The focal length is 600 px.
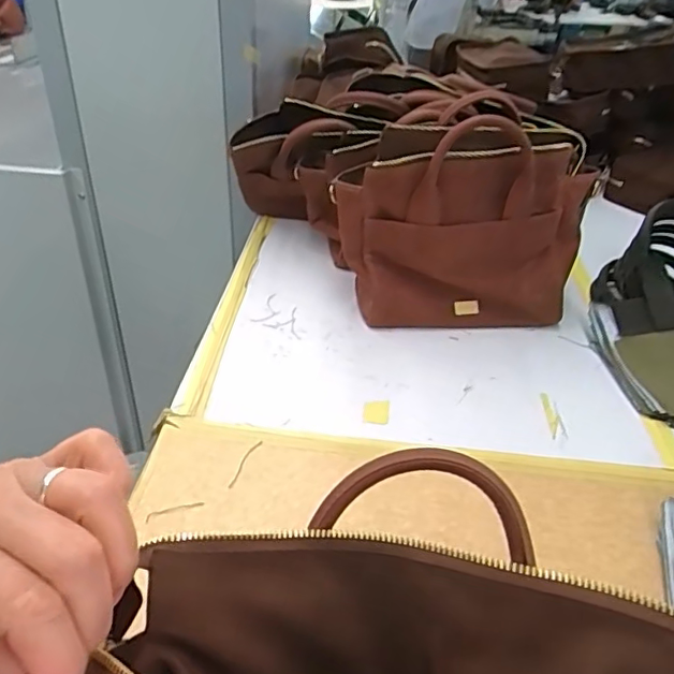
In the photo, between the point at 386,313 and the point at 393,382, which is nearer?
the point at 393,382

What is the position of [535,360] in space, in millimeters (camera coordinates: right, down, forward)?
(219, 25, 668)

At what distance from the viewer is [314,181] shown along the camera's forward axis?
0.73 meters

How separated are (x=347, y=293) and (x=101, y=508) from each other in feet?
1.83

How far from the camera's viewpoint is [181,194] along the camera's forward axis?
36.26 inches

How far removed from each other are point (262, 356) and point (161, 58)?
469mm

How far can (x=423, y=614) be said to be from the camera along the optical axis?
264 millimetres

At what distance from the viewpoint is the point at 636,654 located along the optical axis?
22.6 centimetres

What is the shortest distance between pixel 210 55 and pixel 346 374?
0.48 meters

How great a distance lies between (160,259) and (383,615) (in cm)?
80.1

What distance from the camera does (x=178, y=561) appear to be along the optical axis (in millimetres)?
260

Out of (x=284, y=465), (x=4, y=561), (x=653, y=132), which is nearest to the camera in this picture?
(x=4, y=561)

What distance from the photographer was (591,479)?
1.746ft

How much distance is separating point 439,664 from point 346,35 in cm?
108.2

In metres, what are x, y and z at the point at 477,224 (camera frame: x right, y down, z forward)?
(0.148, -0.119, 0.639)

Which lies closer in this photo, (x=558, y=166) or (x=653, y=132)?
(x=558, y=166)

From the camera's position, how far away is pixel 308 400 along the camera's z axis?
1.910 feet

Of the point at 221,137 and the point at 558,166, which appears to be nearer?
the point at 558,166

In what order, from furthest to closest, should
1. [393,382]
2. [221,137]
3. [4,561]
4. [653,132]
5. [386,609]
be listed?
[653,132] > [221,137] > [393,382] > [386,609] > [4,561]

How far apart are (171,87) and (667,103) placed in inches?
31.98

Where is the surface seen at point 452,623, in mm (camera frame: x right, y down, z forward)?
(50, 123, 261)

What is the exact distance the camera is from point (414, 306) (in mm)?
689

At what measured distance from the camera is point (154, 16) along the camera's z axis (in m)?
0.79
